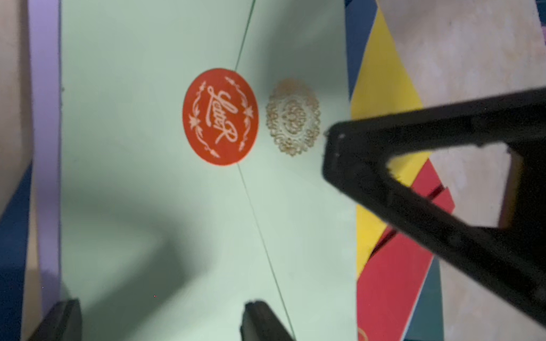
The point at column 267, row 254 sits 5.4 in from the camera.
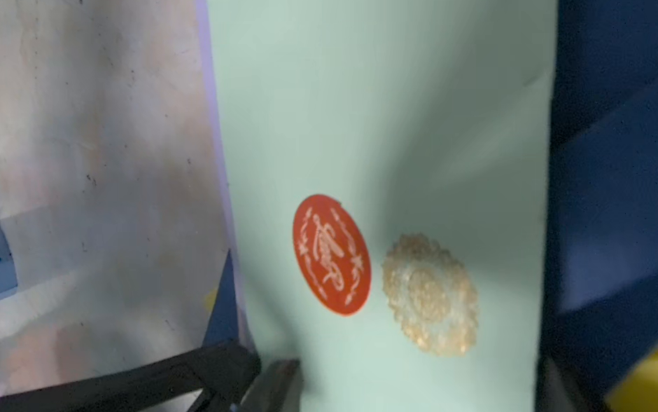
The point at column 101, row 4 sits 8.5 in from the camera.
